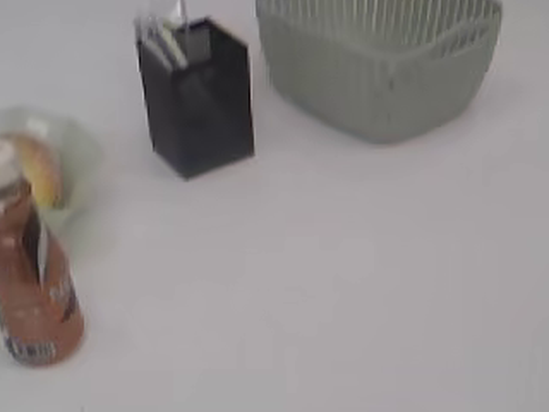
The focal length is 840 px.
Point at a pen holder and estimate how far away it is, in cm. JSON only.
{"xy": [198, 105], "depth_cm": 69.8}
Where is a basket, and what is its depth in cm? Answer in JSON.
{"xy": [357, 71], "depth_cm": 70.7}
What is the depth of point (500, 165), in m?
0.70
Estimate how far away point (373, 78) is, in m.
0.70
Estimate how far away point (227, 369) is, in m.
0.57
